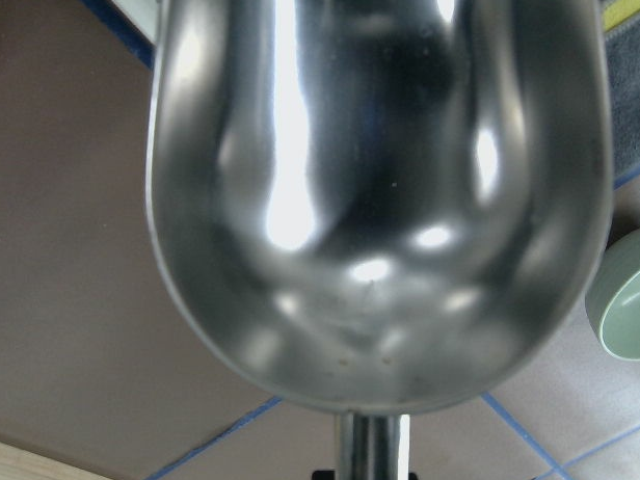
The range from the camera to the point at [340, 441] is 12 cm.
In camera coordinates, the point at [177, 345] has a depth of 40 cm.
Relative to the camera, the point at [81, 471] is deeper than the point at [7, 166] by 18 cm.
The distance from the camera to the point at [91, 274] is 34 cm.
